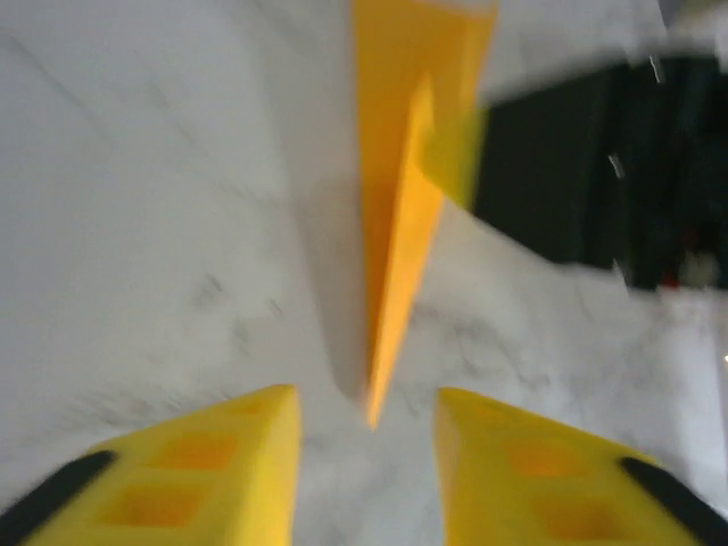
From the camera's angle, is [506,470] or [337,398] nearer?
[506,470]

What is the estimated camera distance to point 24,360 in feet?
0.44

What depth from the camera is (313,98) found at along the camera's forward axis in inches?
7.21

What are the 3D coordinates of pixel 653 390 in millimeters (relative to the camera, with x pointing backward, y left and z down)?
(-325, -215, 88)

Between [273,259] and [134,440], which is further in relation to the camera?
[273,259]

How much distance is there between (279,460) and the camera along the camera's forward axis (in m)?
0.08

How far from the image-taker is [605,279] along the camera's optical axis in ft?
0.96

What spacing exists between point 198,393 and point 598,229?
0.470ft

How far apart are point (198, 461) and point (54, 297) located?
98mm

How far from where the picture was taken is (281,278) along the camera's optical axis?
17.6 cm

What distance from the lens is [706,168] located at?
0.351 feet

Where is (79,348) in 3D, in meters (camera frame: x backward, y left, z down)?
(-0.141, 0.091, 0.025)

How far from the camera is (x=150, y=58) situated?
151 millimetres

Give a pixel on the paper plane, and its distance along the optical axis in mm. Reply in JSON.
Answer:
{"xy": [398, 228], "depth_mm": 200}

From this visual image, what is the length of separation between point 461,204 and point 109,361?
0.13m

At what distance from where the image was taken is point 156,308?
0.502ft

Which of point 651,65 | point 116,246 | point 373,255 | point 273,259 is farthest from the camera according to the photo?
point 373,255

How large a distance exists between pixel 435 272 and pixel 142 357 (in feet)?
0.43
